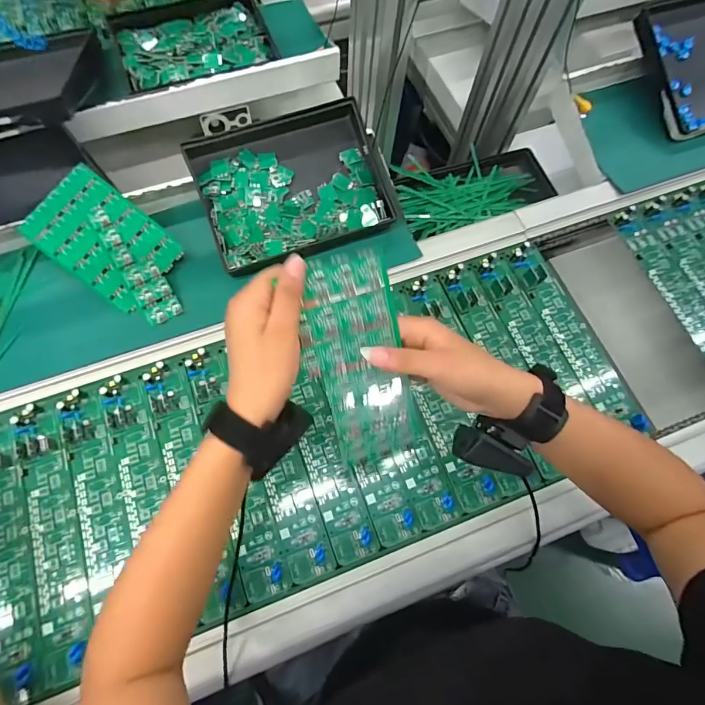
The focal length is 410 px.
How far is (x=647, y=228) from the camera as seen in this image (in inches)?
24.96

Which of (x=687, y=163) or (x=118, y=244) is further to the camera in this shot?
(x=687, y=163)

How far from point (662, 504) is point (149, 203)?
641 millimetres

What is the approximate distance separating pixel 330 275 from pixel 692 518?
0.34 meters

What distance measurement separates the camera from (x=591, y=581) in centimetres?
116.1

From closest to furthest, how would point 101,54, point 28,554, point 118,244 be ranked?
point 28,554 → point 118,244 → point 101,54

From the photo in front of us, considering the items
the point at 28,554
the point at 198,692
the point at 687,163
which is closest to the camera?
the point at 198,692

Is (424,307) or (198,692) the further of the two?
(424,307)

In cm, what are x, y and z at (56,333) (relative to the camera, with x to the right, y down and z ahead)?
(-37.4, -2.2, 50.3)

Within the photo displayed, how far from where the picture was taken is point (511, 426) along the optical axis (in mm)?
342

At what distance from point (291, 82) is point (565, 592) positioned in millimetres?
1426

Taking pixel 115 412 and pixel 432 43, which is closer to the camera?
pixel 115 412

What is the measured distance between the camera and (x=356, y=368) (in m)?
0.33

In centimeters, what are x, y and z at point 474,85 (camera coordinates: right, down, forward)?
(22.7, -50.0, 79.3)

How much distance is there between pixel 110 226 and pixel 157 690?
495 millimetres

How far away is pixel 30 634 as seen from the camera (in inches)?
15.48

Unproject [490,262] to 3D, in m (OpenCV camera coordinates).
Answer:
(0.189, -0.122, 0.577)

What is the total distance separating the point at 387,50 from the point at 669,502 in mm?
565

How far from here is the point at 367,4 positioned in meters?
0.50

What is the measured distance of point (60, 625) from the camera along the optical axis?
396 mm

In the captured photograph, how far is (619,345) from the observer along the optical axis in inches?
28.15

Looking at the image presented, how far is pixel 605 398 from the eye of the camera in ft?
1.71

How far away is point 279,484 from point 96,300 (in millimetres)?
329
